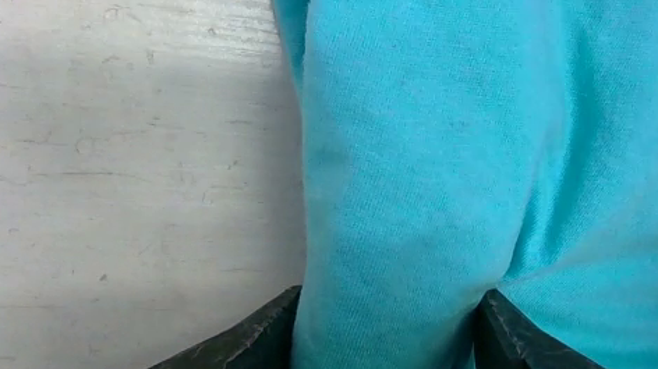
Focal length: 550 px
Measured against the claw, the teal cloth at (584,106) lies right.
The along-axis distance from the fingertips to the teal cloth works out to 2.6 cm.
